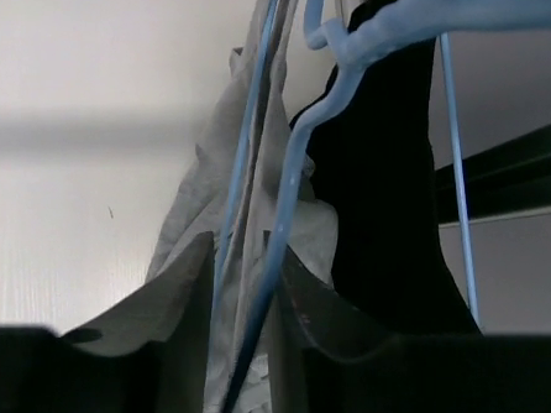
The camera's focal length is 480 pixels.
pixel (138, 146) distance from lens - 20.1 inches.
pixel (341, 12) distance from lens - 21.3 inches.
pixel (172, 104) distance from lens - 20.4 inches.
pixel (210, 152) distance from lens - 19.2 inches.
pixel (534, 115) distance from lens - 9.6 inches.
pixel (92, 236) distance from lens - 19.5 inches.
